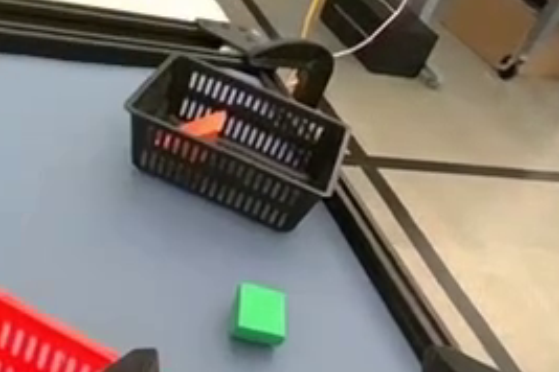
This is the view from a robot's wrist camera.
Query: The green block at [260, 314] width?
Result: approx. 33mm
